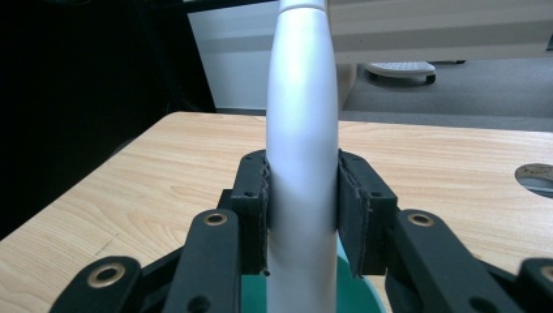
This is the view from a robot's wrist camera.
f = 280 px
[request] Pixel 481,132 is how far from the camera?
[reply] ~33.5 centimetres
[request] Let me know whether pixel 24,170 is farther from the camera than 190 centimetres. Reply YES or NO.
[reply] NO
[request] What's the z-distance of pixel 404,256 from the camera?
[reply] ~6.3 centimetres
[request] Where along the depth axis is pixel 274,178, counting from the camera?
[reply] ~9.3 centimetres
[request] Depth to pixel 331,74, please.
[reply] ~9.2 centimetres
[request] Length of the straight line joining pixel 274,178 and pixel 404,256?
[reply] ~4.4 centimetres
